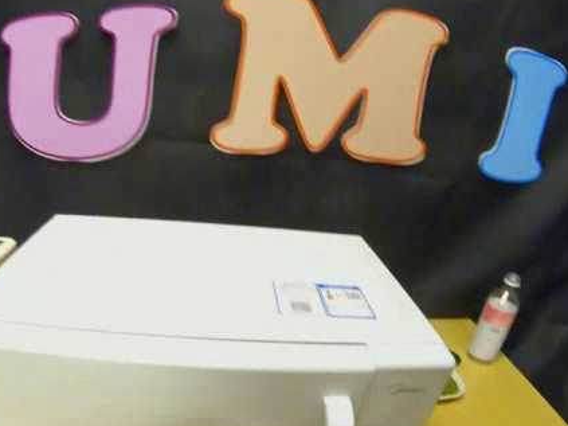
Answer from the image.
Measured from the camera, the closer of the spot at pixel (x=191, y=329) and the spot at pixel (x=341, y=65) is the spot at pixel (x=191, y=329).
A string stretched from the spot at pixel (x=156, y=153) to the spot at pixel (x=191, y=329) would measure 0.451 meters.
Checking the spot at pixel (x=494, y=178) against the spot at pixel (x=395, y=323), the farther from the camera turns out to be the spot at pixel (x=494, y=178).
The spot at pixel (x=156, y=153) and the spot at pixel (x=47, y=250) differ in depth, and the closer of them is the spot at pixel (x=47, y=250).
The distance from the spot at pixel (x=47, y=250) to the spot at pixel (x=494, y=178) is 0.676 meters.
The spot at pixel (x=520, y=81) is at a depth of 0.619 meters.
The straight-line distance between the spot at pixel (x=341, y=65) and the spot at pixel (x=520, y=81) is 0.305 meters.
